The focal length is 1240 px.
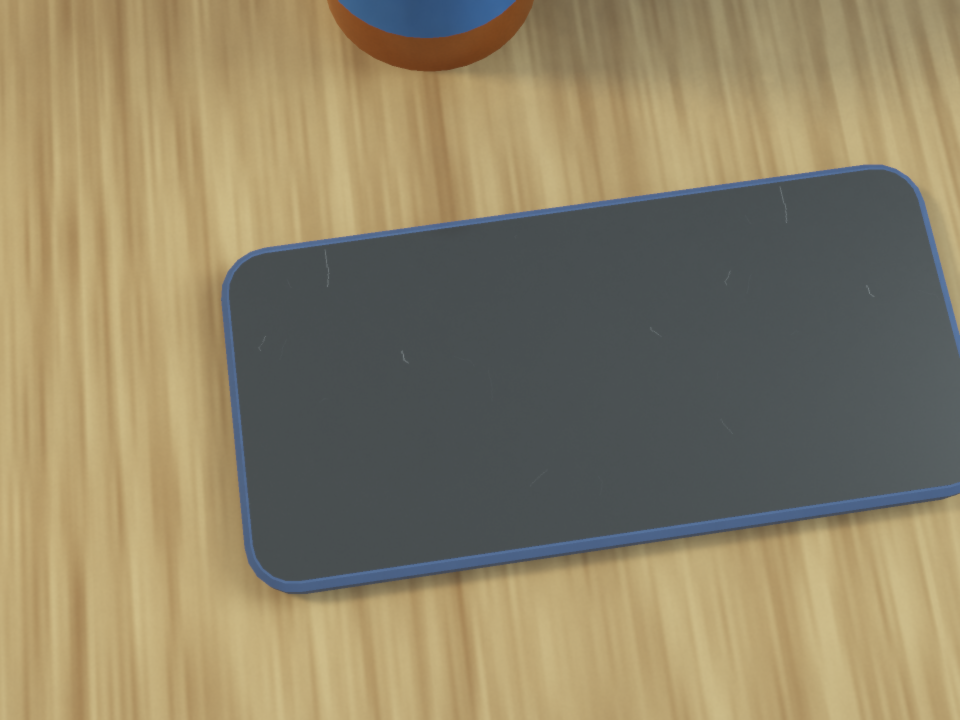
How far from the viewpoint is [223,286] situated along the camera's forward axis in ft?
0.871

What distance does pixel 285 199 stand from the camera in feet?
0.913

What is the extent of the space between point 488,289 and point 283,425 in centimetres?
5.2

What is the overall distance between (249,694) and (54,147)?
0.131 metres

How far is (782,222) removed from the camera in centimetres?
26.7

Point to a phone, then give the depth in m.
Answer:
(590, 377), 0.258 m

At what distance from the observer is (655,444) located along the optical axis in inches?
10.01

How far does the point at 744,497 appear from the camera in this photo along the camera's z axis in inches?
9.88

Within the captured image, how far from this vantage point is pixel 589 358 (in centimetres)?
25.9

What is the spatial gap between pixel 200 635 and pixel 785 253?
0.481 ft

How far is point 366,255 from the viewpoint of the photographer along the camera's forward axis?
26.6 cm

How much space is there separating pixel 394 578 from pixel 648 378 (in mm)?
67

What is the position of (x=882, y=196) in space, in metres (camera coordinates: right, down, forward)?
(0.088, -0.036, 0.269)

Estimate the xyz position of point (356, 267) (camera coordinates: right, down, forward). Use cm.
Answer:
(-2.6, -2.0, 26.5)

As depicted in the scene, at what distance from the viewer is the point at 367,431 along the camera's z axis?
25.5 centimetres
